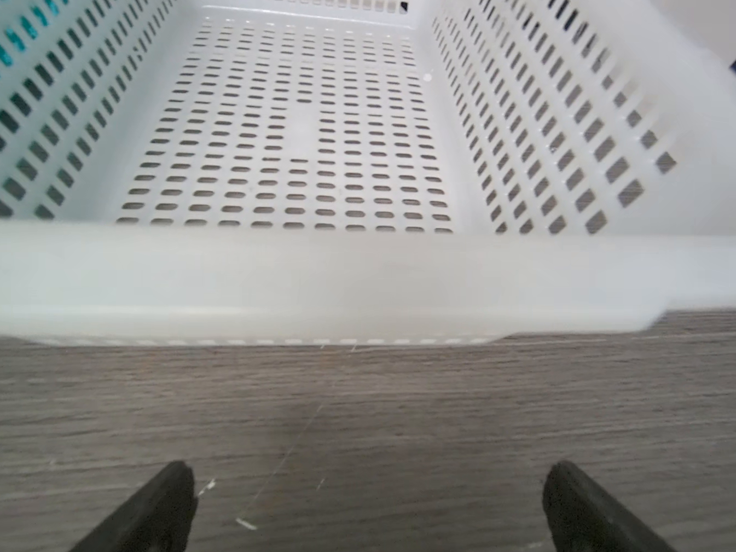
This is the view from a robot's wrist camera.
distance from fingertips to the white basket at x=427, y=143?
1. 31 cm
2. 85 cm
3. 51 cm
4. 18 cm

4. 18 cm

